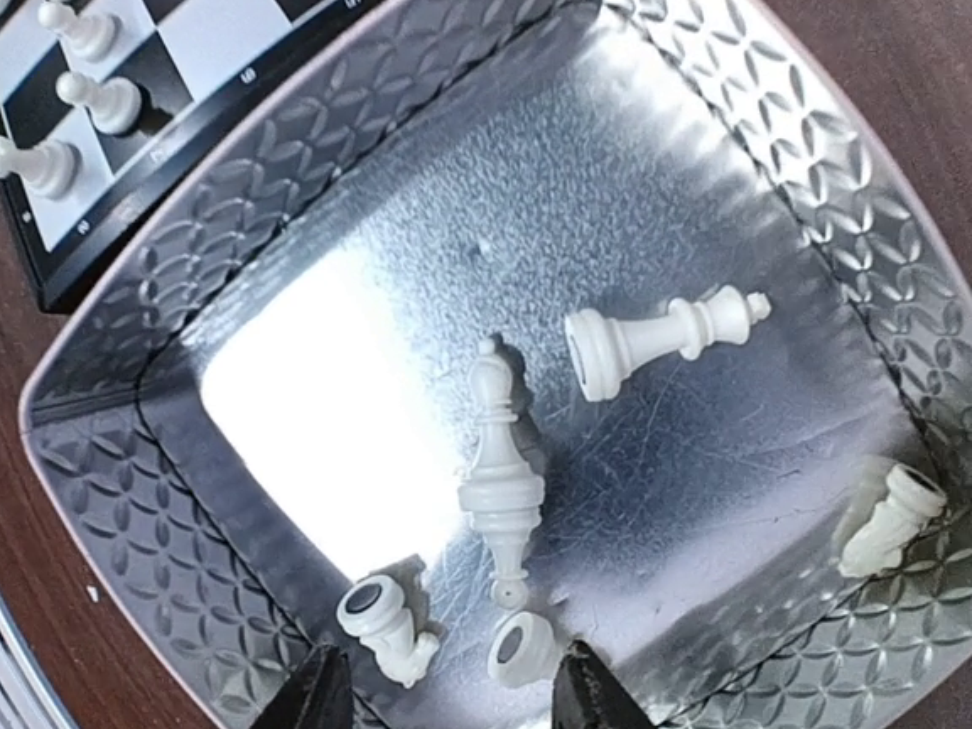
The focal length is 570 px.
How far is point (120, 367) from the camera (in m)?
0.134
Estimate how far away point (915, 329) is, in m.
0.092
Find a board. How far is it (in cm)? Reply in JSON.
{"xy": [213, 34], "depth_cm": 12.4}
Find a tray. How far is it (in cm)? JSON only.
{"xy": [527, 144], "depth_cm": 12.6}
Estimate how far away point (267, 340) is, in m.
0.142
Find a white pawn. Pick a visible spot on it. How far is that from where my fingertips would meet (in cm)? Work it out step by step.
Where the fingertips would meet: pixel (450, 670), depth ≈ 9.2 cm
White pawn: pixel (502, 493), depth ≈ 11.8 cm
Ahead = object depth - fingertip depth = 11.8 - 9.2 = 2.6 cm
Right of the fingertips ≈ 1.1 cm
Down from the fingertips ≈ -2.7 cm
Total distance = √(ahead² + right² + down²) = √(2.6² + 1.1² + (-2.7)²) = 3.9 cm
